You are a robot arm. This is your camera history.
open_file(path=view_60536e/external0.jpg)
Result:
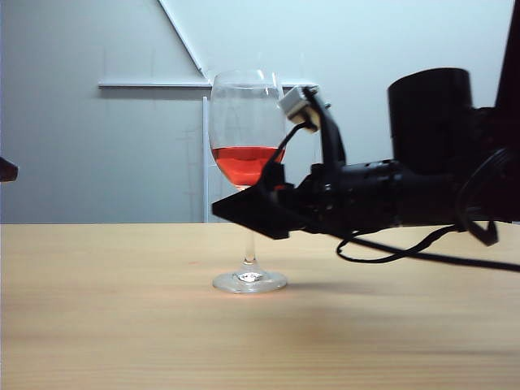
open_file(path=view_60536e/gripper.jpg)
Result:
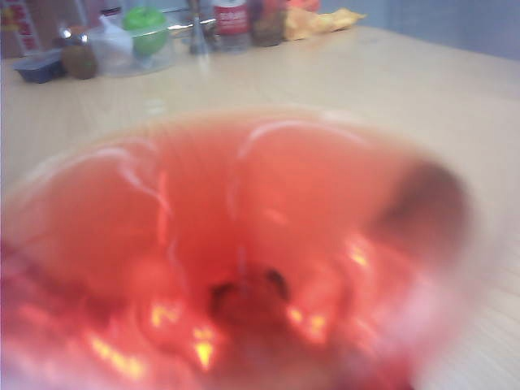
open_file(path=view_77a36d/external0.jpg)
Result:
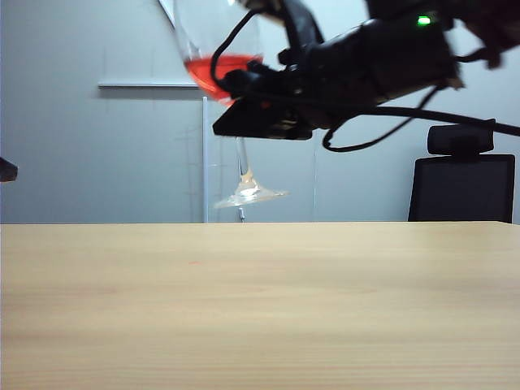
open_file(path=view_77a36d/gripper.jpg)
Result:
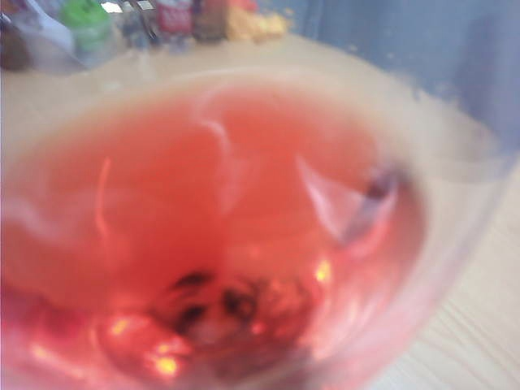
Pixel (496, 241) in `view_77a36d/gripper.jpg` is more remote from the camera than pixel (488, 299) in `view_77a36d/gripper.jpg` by 5.7 centimetres.
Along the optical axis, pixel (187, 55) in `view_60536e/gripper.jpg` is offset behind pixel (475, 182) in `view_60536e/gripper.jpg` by 50.4 centimetres.
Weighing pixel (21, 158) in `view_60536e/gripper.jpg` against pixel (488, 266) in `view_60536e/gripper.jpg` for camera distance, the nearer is pixel (488, 266) in `view_60536e/gripper.jpg`.
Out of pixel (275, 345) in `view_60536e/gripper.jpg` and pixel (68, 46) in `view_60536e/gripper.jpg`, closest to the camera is pixel (275, 345) in `view_60536e/gripper.jpg`.
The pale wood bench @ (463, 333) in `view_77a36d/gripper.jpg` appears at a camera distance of 28.4 centimetres.
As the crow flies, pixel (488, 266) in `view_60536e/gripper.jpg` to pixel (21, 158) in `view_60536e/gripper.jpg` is 43.8 centimetres.
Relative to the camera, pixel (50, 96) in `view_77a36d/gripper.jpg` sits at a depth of 57.0 centimetres.
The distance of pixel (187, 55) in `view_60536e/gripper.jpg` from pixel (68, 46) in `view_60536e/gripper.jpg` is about 22.7 centimetres.
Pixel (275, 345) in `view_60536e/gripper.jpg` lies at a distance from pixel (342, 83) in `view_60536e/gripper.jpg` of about 42.9 centimetres.
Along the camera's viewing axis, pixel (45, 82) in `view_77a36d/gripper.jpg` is 60.5 centimetres out.
